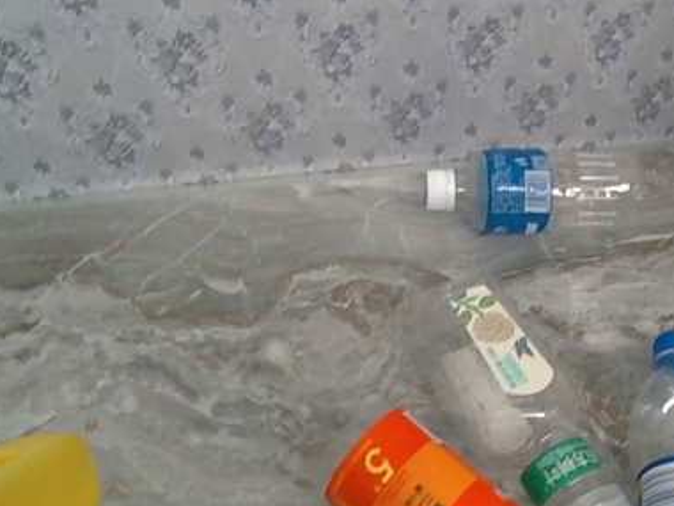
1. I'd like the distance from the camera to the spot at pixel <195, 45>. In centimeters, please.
approximately 51.2 cm
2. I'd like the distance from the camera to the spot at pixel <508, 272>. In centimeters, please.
approximately 49.7 cm
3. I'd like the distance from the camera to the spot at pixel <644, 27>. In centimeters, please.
approximately 54.9 cm
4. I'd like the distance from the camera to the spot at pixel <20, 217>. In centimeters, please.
approximately 54.4 cm
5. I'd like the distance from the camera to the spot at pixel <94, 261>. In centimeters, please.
approximately 51.0 cm
